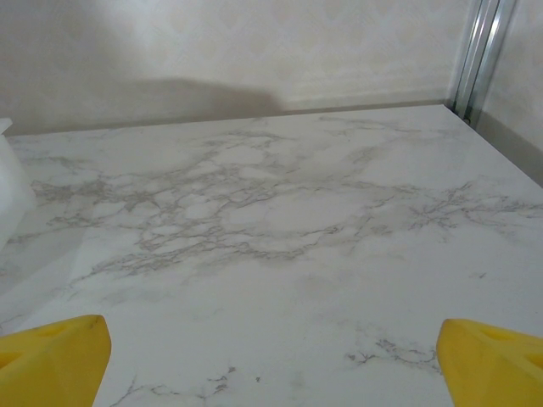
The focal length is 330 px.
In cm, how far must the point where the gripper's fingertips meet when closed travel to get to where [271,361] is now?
10.5

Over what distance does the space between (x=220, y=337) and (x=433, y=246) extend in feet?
0.545

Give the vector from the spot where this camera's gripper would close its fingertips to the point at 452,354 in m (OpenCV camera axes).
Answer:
(0.047, 0.003, -0.007)

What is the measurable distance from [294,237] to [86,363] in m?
0.191

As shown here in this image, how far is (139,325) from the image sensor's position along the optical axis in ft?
0.685

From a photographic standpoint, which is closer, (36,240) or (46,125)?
(36,240)

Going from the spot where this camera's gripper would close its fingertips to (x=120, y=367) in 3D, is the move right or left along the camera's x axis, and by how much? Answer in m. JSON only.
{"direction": "left", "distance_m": 0.086}

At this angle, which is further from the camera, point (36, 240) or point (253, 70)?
point (253, 70)

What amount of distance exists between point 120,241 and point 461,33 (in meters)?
0.461

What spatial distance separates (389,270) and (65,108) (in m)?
0.469

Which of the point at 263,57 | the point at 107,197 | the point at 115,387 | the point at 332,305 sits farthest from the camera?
the point at 263,57

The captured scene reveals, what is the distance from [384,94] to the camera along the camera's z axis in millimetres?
466

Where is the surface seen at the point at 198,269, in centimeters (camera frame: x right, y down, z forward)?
(-5.3, 4.6, 24.3)

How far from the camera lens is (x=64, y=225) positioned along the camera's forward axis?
11.52 inches

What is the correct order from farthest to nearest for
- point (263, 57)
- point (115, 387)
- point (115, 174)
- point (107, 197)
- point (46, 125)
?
point (46, 125)
point (263, 57)
point (115, 174)
point (107, 197)
point (115, 387)

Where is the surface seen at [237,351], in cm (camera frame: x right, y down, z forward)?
(-1.9, 8.3, 19.1)

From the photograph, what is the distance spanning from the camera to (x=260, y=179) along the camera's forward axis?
33.3 centimetres

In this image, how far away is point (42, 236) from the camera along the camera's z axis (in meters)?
0.283

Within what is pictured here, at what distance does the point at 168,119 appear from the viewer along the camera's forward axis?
1.564 ft

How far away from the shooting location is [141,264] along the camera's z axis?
0.822 feet

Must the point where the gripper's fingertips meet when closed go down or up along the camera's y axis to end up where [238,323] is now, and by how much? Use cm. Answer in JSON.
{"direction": "down", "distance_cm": 3.6}

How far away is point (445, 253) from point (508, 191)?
0.363ft

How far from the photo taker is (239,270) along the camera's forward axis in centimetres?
24.0

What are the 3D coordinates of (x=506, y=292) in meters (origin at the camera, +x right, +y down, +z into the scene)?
(0.150, 0.055, 0.212)

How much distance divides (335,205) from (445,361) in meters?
0.207

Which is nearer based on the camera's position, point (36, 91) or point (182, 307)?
point (182, 307)

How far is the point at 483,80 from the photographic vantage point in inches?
16.63
